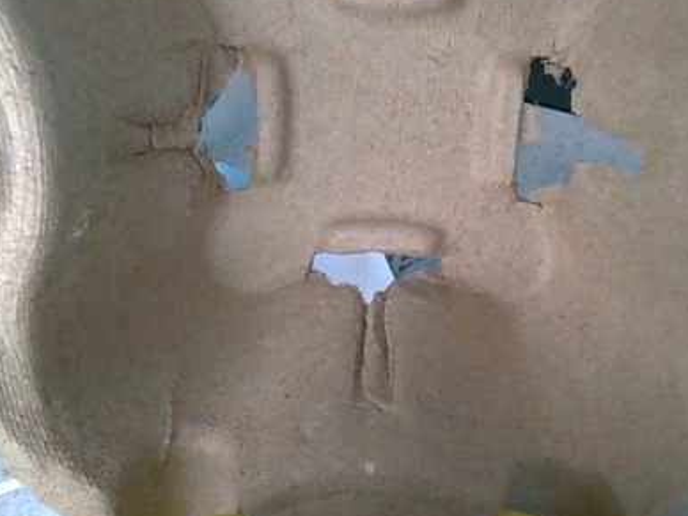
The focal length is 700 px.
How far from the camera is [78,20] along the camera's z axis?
8.0 centimetres

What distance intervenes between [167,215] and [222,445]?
3.3 centimetres

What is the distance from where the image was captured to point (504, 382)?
100mm

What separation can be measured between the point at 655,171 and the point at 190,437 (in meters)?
0.071

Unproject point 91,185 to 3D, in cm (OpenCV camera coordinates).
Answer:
(-3.0, -0.9, 8.4)

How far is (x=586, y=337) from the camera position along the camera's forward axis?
0.322 feet

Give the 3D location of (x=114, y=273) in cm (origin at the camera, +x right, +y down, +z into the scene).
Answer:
(-3.0, 0.2, 9.2)

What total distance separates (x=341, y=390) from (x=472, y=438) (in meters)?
0.019

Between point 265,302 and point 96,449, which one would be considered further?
point 265,302

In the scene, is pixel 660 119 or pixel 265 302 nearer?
pixel 660 119

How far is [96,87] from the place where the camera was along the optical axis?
0.083 meters

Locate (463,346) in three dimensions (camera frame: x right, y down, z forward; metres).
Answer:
(0.018, 0.013, 0.103)

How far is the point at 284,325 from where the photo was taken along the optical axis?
10.4 centimetres

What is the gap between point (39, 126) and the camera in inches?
2.91

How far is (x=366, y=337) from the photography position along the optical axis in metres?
0.102

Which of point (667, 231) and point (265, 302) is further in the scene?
point (265, 302)

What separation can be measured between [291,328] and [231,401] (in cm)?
1.4

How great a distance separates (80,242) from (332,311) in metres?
0.038

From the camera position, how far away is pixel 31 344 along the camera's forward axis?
81mm

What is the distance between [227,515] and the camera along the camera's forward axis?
3.48 inches
